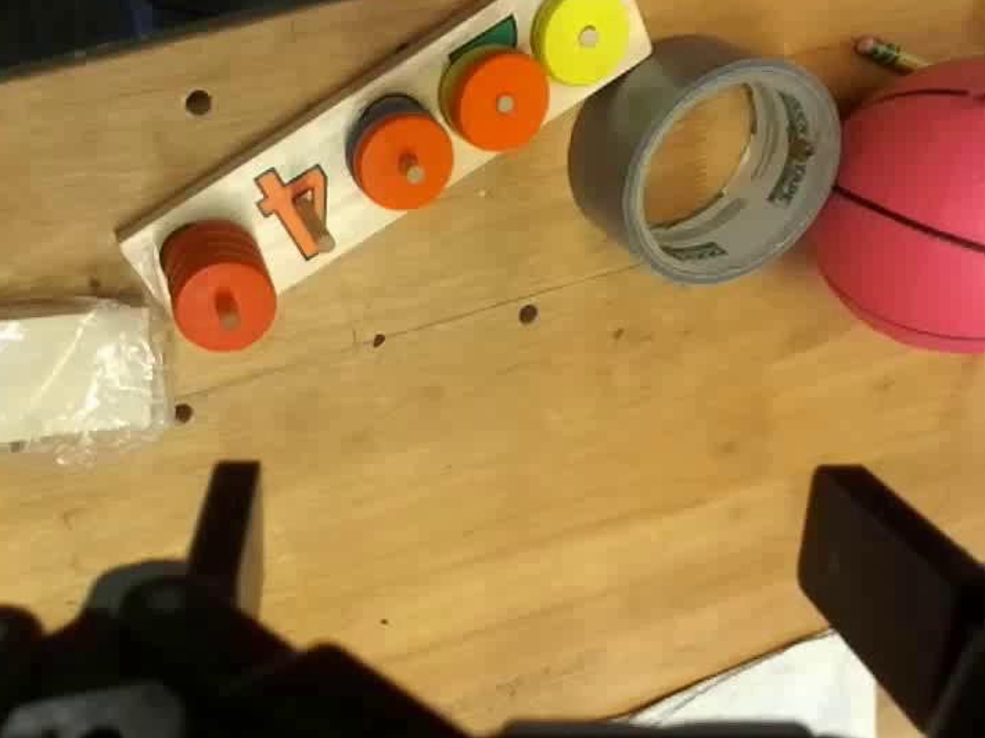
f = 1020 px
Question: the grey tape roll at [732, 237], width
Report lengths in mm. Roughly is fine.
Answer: 99 millimeters

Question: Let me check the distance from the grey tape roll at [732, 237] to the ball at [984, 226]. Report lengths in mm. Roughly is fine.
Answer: 92 millimeters

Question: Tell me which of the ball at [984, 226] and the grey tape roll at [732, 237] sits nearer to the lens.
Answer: the ball

